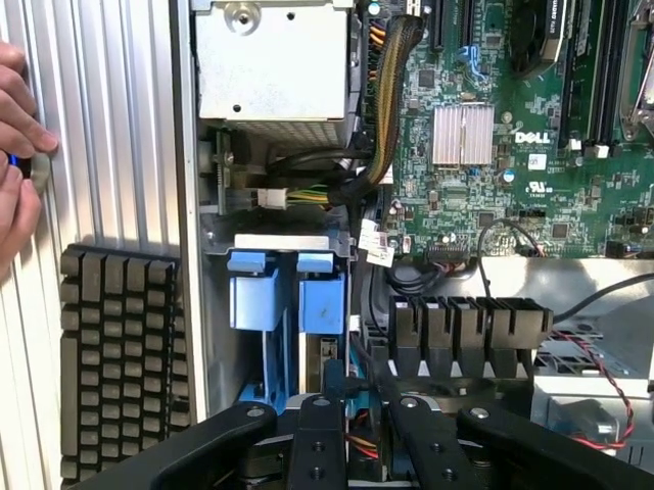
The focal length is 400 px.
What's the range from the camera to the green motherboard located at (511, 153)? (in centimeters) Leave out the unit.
30.9
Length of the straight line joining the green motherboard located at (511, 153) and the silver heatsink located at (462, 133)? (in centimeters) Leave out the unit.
4.5
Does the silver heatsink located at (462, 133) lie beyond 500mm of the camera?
No.
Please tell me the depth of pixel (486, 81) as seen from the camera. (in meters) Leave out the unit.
0.301
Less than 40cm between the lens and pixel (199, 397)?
Yes.
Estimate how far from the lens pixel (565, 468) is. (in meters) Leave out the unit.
0.078
